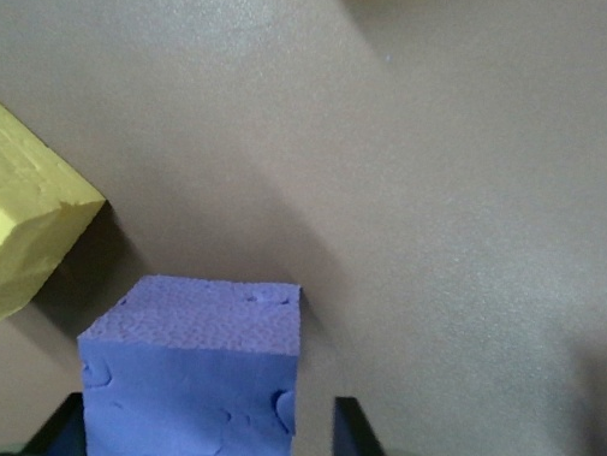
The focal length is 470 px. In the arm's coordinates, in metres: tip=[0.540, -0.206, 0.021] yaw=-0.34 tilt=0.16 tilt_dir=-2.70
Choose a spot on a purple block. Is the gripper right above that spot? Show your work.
Purple block: pixel (192, 359)
Where the gripper would land: (213, 425)
Gap right in the picture ≈ 0.002 m
Gap up in the picture ≈ 0.042 m
Picture right, in the arm's axes = (cos(yaw), sin(yaw)) = (cos(-0.34), sin(-0.34)) = (0.943, -0.333)
Picture up, in the arm's axes = (-sin(yaw), cos(yaw)) = (0.333, 0.943)
Move = gap right * picture right + gap up * picture up = 0.002 * (0.943, -0.333) + 0.042 * (0.333, 0.943) = (0.016, 0.039) m
Goal = tip + move = (0.540, -0.206) + (0.016, 0.039) = (0.556, -0.167) m
Distance to move = sqrt(0.016^2 + 0.039^2) = 0.042 m
Lined up (within 0.02 m)? 0.042 >= 0.02, so no
